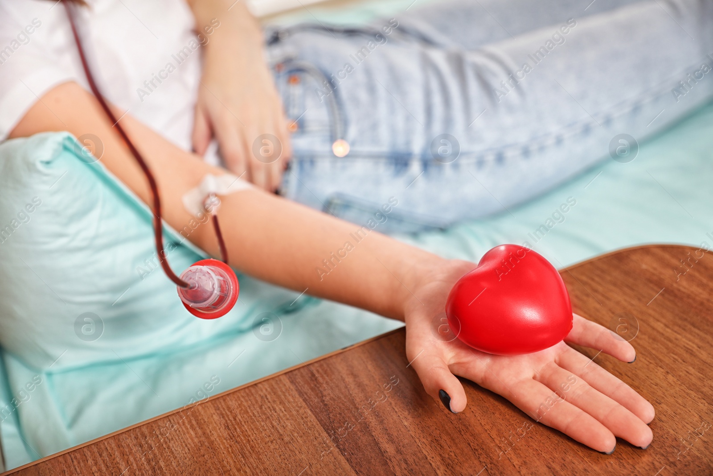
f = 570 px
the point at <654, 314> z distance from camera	0.422 meters
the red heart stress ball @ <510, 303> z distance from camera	0.363 meters
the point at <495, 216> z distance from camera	0.684 meters
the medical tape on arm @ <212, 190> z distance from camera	0.514 meters
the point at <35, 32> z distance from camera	0.548 meters
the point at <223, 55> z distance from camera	0.632 meters
